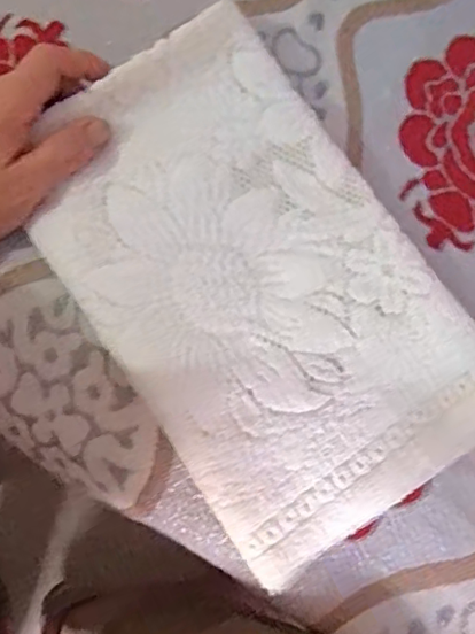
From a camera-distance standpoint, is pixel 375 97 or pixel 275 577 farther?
pixel 375 97

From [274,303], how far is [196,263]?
2.03 inches

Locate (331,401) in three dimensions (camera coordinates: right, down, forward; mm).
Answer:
(54, 49, 375)

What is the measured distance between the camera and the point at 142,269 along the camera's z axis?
1.246 feet

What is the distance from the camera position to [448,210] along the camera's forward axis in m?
0.43

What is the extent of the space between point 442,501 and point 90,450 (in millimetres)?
214

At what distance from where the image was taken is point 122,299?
374 millimetres

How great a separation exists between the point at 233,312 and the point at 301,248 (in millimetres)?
58

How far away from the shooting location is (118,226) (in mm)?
385

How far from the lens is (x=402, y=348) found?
1.249 ft

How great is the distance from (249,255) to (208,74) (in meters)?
0.12

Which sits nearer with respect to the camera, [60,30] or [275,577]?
[275,577]

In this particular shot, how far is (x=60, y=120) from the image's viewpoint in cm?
38.3

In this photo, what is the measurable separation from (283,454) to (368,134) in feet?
0.71

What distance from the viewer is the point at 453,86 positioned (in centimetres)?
44.7

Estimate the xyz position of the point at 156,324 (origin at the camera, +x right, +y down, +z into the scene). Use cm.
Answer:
(-4.6, 0.4, 37.1)

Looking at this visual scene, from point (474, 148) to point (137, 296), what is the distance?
0.25m

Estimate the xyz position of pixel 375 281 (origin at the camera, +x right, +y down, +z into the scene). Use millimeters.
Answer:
(83, -21, 388)

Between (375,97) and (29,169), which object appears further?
(375,97)

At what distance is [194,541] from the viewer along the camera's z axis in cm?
40.5

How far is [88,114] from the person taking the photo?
39.1 centimetres
